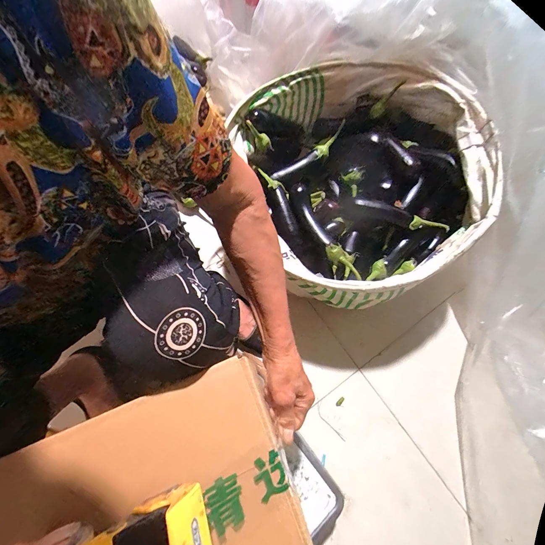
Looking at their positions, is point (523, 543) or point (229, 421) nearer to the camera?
point (229, 421)

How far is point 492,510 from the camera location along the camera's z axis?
52.7 centimetres

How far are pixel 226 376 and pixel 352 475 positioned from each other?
0.49 metres

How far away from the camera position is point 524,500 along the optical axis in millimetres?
528

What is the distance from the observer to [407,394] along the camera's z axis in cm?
60.0

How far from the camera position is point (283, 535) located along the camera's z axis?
21.0 cm

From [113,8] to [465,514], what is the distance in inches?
34.68

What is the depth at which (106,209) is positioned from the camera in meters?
0.28

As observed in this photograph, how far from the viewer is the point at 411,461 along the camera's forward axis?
0.56 m

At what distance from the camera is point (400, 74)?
0.61m

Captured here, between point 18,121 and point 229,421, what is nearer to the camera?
point 18,121

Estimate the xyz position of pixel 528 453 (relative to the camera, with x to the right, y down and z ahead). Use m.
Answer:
(0.541, 0.382, 0.551)

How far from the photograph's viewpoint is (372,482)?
1.781 feet

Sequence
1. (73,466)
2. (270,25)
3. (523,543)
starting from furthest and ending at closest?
(270,25)
(523,543)
(73,466)

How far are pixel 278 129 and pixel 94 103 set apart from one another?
2.053ft

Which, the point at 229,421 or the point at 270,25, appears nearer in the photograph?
the point at 229,421

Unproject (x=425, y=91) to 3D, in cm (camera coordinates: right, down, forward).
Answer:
(33.2, -39.2, 56.4)

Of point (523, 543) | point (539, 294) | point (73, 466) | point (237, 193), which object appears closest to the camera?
point (73, 466)

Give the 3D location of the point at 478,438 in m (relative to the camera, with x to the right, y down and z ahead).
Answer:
(0.445, 0.359, 0.565)

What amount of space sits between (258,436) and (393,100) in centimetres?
81.5

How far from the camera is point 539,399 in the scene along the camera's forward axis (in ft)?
1.89

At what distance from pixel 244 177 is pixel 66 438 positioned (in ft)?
1.00

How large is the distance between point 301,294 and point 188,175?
0.43 metres
